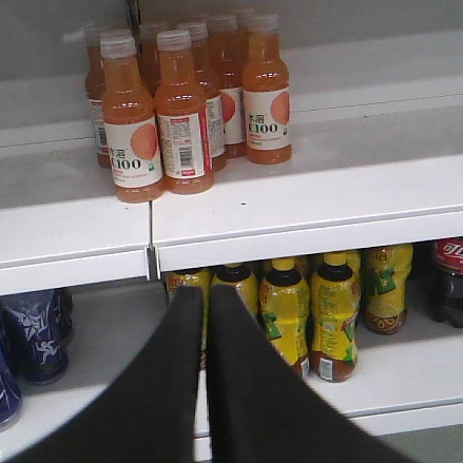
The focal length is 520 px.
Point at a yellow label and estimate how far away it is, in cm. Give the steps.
Pixel: (285, 305)
Edge pixels: (264, 321), (306, 321)
Apparent span = 306 - 264 = 42 px
Actual span ≈ 5.7 cm
Depth = focal length * actual span / apparent span = 520 * 5.7 / 42 = 70.6 cm
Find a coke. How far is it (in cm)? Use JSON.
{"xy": [461, 257], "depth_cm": 76.6}
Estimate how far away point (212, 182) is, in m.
0.683
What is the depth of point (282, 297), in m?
0.687
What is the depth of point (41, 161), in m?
0.815
